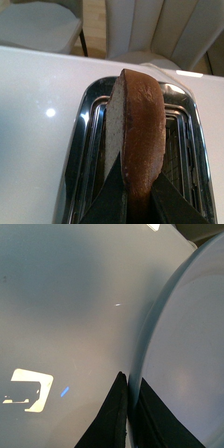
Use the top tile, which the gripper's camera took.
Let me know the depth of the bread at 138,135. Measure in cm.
7.4 cm.
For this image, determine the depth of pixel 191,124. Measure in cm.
22.1 cm.
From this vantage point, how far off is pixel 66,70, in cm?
49.9 cm.
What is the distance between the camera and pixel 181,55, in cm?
91.1 cm.
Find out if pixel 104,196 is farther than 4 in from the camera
No.
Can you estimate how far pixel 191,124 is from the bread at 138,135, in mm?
169 mm.
